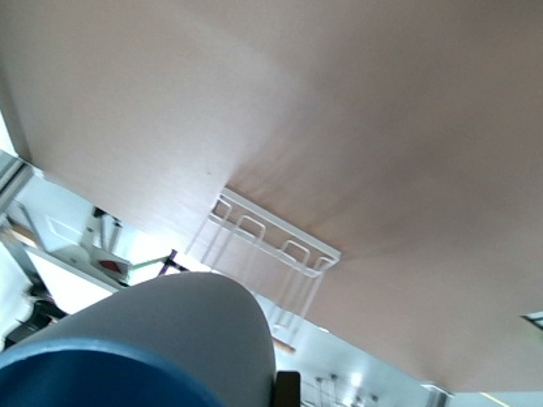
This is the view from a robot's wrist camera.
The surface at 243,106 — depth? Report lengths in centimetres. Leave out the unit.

63.6

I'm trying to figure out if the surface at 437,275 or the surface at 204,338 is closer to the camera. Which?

surface at 204,338

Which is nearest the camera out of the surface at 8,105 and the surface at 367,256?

surface at 367,256

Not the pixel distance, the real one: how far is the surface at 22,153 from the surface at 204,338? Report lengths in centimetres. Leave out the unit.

116.2

